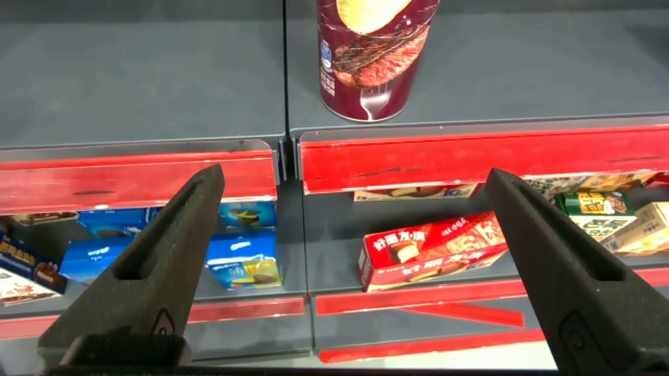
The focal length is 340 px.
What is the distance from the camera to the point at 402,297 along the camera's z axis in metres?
0.627

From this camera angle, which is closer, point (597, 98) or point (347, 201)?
point (597, 98)

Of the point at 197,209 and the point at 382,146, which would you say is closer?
the point at 197,209

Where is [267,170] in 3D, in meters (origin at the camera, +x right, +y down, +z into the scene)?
(-0.048, -0.012, 0.252)

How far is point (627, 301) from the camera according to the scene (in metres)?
0.070

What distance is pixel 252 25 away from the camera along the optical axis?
31.0cm

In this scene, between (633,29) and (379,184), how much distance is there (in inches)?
11.45

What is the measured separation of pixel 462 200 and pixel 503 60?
0.463 meters

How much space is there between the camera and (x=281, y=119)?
25.5cm

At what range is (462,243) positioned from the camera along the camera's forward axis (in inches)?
21.78

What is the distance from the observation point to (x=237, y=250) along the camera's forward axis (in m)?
0.513

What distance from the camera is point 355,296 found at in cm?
61.7

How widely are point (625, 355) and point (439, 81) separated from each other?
0.817 ft

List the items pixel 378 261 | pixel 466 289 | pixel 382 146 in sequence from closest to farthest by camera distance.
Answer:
pixel 382 146 < pixel 378 261 < pixel 466 289

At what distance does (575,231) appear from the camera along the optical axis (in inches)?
3.49

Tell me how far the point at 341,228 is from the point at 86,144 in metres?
0.496

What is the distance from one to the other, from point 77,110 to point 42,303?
50.4cm

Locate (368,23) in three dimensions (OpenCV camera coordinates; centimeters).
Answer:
(2.0, -9.3, 19.3)

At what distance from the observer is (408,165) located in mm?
277

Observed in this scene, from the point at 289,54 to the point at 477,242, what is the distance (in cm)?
43.2

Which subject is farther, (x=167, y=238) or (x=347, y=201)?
(x=347, y=201)

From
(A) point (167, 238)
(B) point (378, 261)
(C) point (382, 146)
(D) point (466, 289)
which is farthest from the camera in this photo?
(D) point (466, 289)

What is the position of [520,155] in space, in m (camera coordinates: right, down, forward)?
(0.153, -0.026, 0.276)
